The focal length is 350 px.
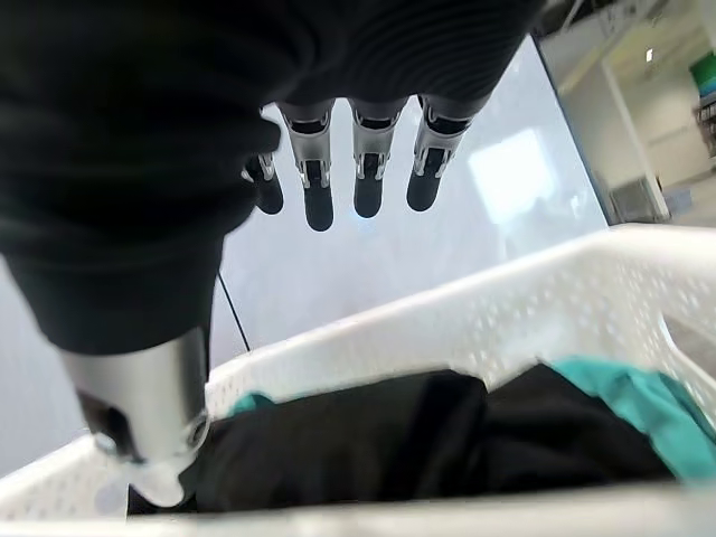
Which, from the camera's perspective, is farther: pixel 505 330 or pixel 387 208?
pixel 387 208

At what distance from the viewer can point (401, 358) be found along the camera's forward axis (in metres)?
0.31

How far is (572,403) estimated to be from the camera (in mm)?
204

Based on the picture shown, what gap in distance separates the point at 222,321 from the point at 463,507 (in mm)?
628

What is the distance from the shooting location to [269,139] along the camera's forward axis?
0.220 feet

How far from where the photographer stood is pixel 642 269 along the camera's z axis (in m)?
0.20

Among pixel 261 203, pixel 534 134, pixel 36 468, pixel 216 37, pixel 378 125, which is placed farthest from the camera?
pixel 534 134

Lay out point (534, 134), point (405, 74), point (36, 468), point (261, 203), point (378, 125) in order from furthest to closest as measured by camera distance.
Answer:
point (534, 134) → point (36, 468) → point (261, 203) → point (378, 125) → point (405, 74)

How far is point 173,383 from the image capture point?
0.07 metres

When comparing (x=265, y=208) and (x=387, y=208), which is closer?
(x=265, y=208)

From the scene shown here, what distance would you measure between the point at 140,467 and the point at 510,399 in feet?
0.68

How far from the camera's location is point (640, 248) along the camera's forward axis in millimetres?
202

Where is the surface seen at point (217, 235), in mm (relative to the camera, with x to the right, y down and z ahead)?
(-23, -9, 65)

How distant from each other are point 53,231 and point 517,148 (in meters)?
0.63

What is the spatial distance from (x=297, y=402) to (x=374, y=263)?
419 mm

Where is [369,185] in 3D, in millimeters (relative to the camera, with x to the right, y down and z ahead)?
(14, -47, 166)

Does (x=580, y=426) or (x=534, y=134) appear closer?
(x=580, y=426)

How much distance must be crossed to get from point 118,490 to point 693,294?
0.36m

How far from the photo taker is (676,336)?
0.19 meters

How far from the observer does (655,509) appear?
9.2 centimetres

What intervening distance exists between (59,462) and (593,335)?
38.7cm

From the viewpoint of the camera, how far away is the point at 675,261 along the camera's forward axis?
0.577 feet

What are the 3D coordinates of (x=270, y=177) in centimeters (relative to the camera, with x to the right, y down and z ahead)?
(-3.2, -4.9, 16.1)
